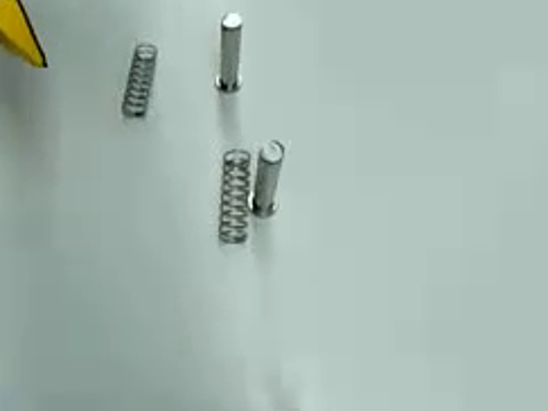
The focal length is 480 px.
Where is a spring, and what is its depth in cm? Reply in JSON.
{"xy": [233, 213], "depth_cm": 26.0}
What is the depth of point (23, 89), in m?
0.279
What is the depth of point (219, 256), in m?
0.252
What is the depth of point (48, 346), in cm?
22.1
